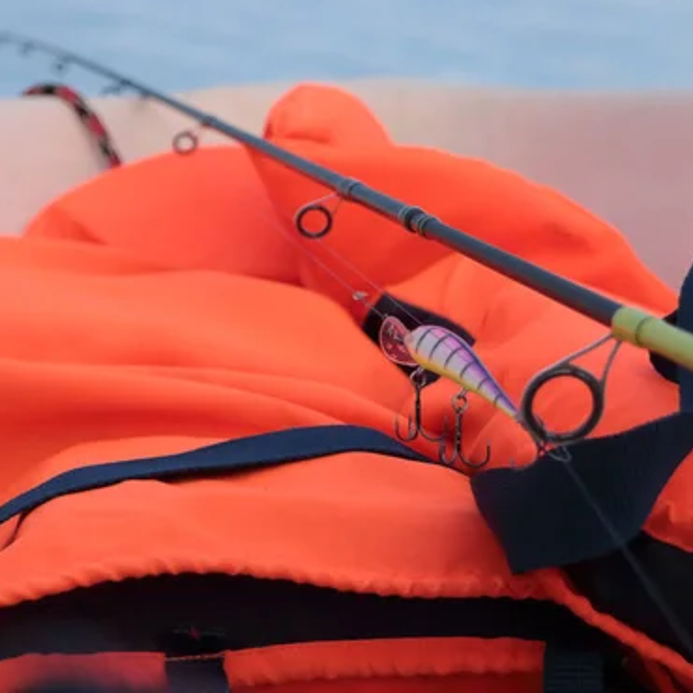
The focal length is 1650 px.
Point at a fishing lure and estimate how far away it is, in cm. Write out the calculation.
Pixel: (444, 366)
Edges: (394, 317), (489, 459)
Apparent size = sqrt((489 - 394)^2 + (459 - 317)^2) = 171 px
Actual size ≈ 6.2 cm
Distance = focal length * actual size / apparent size = 1650 * 6.2 / 171 = 59.8 cm
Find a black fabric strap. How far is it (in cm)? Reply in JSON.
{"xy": [180, 471], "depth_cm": 70.6}
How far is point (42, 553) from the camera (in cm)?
61.9
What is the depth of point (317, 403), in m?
0.819
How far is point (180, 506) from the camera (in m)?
0.648
